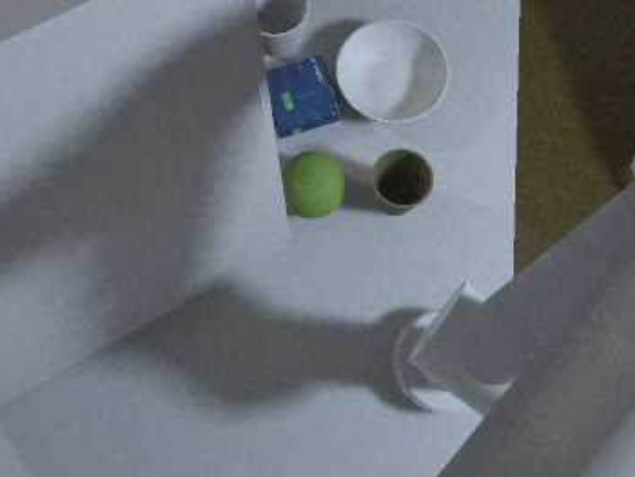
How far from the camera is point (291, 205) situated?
74.5 cm

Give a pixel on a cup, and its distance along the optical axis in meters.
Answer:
[280,13], 0.841 meters

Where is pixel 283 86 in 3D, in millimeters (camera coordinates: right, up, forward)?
(-42, 190, 799)

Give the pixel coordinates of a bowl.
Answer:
(392, 71)

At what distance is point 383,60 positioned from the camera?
83.5cm

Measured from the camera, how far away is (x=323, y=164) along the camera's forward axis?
735 millimetres

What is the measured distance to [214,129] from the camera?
385 millimetres

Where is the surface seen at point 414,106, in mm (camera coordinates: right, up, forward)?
(123, 169, 816)

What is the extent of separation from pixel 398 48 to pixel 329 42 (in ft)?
0.298

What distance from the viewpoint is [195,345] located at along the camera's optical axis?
0.759m

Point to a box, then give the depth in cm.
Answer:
(302, 97), 79.6 cm

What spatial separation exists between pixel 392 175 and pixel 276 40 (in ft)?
0.705

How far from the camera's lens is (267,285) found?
30.51 inches

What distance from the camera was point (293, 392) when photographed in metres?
0.749

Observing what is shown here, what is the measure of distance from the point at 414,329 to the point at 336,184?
0.184m

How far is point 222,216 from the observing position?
1.793 ft
